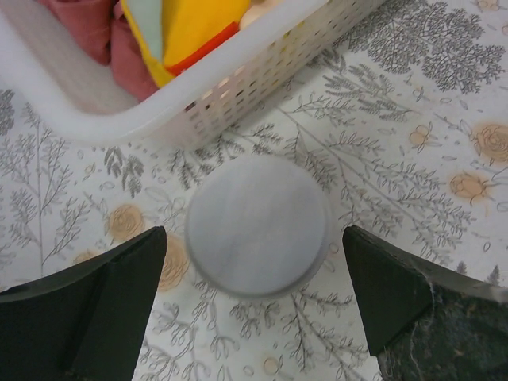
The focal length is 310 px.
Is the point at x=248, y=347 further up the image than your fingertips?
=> no
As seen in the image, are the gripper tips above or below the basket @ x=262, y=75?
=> below
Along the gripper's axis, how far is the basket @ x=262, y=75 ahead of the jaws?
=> 9.3 centimetres
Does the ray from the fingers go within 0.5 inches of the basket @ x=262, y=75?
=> no
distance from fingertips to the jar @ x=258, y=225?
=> 1.6 centimetres
